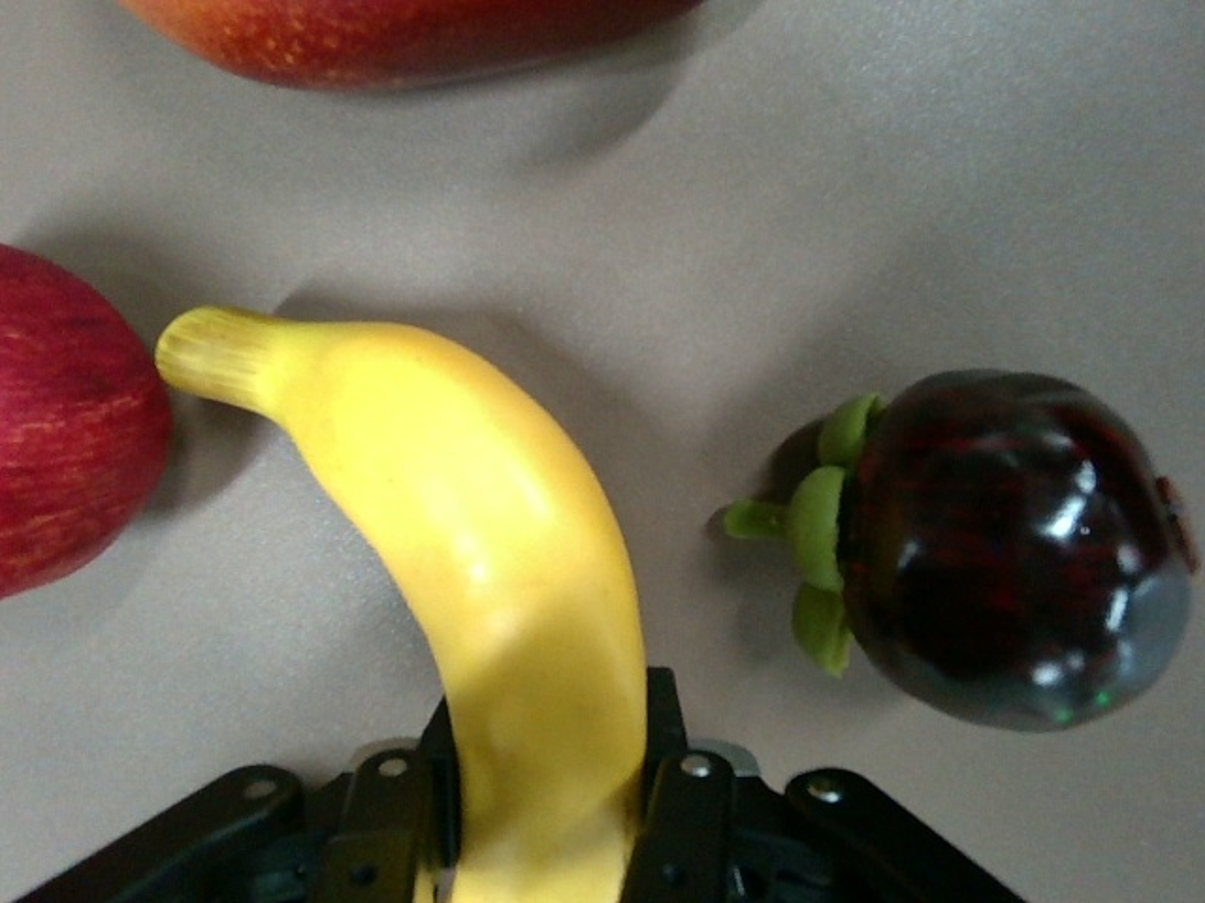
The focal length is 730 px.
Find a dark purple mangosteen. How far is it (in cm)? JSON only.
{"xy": [1008, 546], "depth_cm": 10.8}
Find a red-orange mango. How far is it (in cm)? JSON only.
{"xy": [379, 29], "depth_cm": 11.2}
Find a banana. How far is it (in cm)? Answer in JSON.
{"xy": [490, 546], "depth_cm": 10.8}
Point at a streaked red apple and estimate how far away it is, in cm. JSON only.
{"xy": [55, 443], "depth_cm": 12.0}
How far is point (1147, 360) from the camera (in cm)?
15.0
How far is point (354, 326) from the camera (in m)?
0.123
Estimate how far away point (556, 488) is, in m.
0.111
